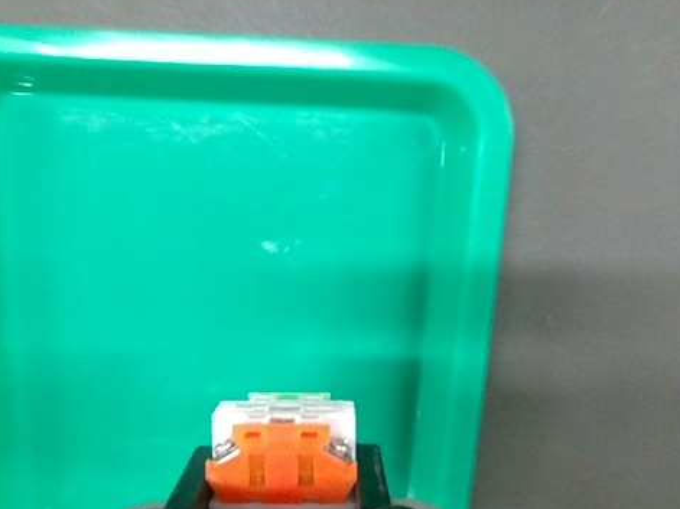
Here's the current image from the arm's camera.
Between pixel (656,95) and pixel (169,235), what's the distance?
A) 23.6 cm
B) 47.8 cm
A
Between pixel (351,454) and pixel (556,493), what's the distance?
A) 20.8 cm
B) 4.5 cm
C) 9.7 cm
A
Between pixel (124,335) and pixel (169,163), what's the distance?
A) 3.7 cm
B) 5.8 cm
C) 13.9 cm
D) 9.0 cm
D
Give me the depth of pixel (169,163).
A) 14.1 cm
B) 26.7 cm
C) 50.4 cm
D) 7.4 cm
B
Depth reading at pixel (351,454)?
A) 13.6 cm
B) 56.3 cm
C) 27.7 cm
D) 114.3 cm
A
Estimate the distance between the camera and pixel (656,95).
A) 38.5 cm
B) 26.2 cm
C) 56.6 cm
B
What depth does the camera see pixel (169,235) at?
A) 27.2 cm
B) 14.6 cm
A
Are the camera and pixel (124,335) separated by more than 60 cm?
A) No
B) Yes
A
